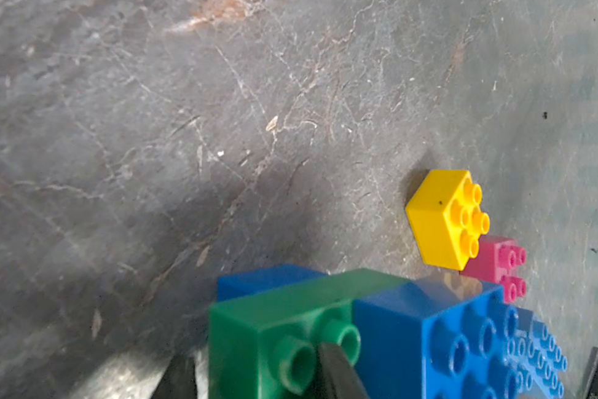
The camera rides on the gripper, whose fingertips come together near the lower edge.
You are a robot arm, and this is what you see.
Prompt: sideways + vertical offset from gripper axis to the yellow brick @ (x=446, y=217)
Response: 8.8 cm to the right, 2.0 cm down

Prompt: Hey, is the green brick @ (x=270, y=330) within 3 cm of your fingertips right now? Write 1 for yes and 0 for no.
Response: 1

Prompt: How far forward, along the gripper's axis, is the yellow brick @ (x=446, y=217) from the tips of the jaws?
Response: Roughly 8.7 cm

